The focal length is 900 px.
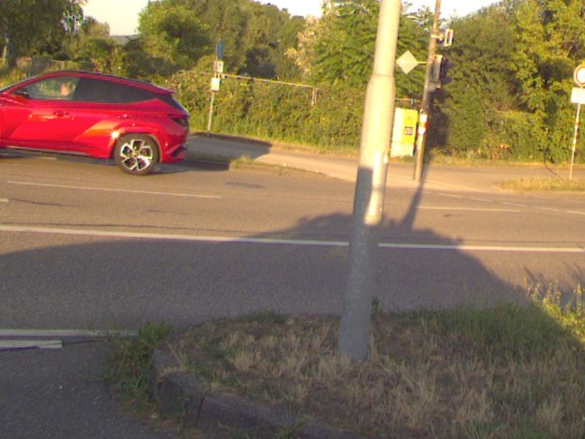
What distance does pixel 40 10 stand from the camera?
162ft

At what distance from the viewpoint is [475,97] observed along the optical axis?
32.0m

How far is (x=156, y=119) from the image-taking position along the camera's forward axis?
1599 centimetres

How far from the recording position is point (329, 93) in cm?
3047

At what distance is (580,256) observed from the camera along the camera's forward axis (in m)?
11.5

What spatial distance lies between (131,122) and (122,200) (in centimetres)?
359

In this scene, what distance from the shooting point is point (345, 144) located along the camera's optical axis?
98.7 feet

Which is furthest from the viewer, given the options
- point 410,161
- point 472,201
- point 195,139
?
point 410,161

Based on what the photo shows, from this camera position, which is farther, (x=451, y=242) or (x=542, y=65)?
(x=542, y=65)

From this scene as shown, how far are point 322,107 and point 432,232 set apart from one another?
1824 centimetres

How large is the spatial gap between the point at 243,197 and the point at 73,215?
4.28 metres

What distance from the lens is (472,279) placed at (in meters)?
8.92

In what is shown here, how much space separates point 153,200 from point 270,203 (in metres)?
2.03

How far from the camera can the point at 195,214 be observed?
38.9 feet

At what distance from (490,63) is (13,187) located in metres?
22.1

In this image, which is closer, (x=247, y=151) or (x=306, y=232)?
(x=306, y=232)

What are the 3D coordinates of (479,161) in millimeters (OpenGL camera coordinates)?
(7010, 2073, -33147)

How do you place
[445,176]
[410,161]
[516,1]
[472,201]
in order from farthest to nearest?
[516,1] → [410,161] → [445,176] → [472,201]

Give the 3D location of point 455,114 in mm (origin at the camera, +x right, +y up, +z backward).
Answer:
(5956, 3644, -32054)

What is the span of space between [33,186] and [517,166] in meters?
21.9

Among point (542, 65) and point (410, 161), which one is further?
point (542, 65)

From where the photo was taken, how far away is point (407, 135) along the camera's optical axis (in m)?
27.1

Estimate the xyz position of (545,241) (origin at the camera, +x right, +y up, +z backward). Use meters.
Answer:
(3.69, -0.33, -12.91)
